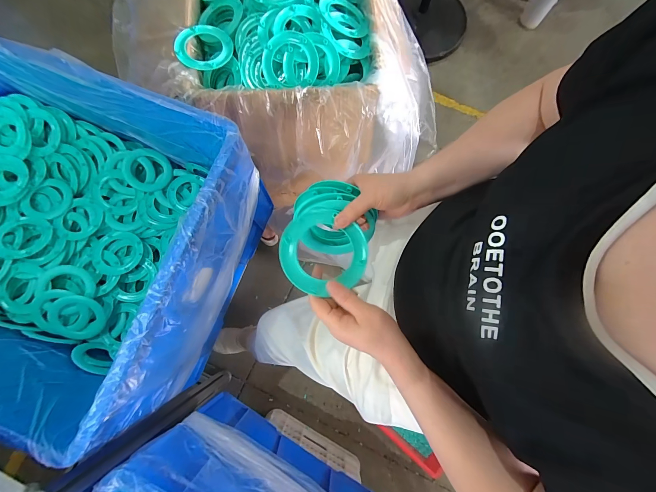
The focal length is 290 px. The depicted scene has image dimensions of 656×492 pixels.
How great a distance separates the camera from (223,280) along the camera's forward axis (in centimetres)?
58.4

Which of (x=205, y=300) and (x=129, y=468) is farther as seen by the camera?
(x=205, y=300)

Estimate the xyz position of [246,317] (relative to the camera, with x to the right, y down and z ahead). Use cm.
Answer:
(-30.0, 26.2, 105.7)

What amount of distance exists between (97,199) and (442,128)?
120.3 cm

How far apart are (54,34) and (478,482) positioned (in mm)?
2385

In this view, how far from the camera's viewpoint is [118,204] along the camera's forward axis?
710 mm

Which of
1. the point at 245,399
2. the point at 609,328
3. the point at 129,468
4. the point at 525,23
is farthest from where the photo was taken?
the point at 525,23

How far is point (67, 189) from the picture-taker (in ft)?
2.340

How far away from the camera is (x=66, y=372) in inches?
21.63

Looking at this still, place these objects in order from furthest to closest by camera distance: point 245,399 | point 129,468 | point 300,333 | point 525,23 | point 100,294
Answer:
point 525,23, point 245,399, point 100,294, point 300,333, point 129,468

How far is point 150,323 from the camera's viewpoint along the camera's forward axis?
415 mm

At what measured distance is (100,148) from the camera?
69.3 cm

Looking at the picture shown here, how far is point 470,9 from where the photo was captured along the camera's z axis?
1319mm

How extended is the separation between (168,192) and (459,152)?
0.686 metres

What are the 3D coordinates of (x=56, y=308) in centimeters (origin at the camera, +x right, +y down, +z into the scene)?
(-58.8, 13.5, 62.3)

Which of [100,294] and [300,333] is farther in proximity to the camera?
[100,294]

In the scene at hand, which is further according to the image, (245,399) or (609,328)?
(245,399)

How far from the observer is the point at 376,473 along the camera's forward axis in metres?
0.974

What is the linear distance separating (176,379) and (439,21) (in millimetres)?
1651

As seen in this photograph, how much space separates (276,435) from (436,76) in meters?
1.471

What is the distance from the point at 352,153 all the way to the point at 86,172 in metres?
0.650

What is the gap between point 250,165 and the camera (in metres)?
0.563

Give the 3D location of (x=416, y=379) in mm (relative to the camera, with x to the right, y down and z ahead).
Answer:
(95, 143, 308)
